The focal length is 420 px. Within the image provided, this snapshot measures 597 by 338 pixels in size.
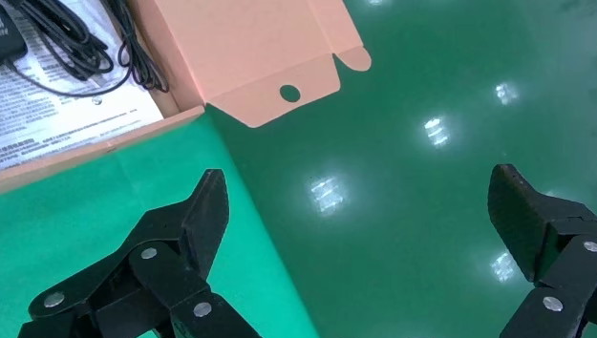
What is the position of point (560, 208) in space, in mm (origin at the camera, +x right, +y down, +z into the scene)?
(74, 11, 113)

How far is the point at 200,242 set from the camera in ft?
0.401

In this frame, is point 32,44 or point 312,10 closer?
point 32,44

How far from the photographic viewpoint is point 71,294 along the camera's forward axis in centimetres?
9.4

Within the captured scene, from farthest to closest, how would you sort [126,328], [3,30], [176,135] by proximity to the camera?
[176,135] → [3,30] → [126,328]

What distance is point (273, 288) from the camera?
46.3 cm

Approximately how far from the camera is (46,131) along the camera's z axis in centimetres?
38.5

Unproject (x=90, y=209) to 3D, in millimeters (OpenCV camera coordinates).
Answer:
(-187, 36, 391)

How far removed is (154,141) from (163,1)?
0.455ft

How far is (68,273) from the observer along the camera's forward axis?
0.373m

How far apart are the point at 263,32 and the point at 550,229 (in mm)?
403

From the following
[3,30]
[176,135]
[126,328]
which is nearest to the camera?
[126,328]

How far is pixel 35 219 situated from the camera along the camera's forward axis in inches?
14.50

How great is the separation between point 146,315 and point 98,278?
1.5 centimetres

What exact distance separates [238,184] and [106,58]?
18.2 centimetres

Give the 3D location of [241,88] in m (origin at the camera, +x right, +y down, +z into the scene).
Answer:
(-0.059, -0.084, 0.436)

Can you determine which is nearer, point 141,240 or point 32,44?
point 141,240

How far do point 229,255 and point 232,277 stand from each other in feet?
0.074

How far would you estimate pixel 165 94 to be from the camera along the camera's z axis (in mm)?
447

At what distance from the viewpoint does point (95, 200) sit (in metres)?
0.395

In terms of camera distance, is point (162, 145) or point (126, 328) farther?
point (162, 145)

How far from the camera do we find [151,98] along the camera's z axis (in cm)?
43.8

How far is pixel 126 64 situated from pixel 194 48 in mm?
72
